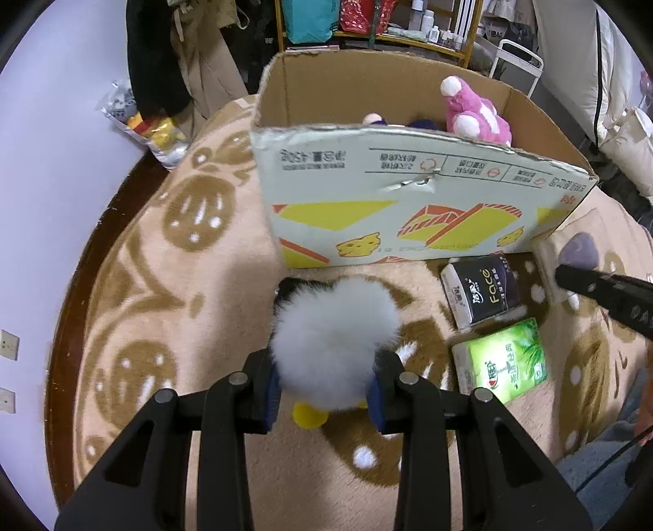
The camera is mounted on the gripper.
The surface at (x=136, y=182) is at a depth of 32.5 in.
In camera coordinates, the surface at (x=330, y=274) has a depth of 7.1 in.
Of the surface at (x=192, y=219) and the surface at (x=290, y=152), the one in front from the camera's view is the surface at (x=290, y=152).
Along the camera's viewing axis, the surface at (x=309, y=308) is 3.4 in out.
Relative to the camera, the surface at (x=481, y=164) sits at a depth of 3.7 in.
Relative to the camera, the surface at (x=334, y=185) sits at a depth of 4.2 in.
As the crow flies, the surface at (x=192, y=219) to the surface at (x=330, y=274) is 6.0 in.
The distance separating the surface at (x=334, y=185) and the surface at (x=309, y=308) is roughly 2.2 in.
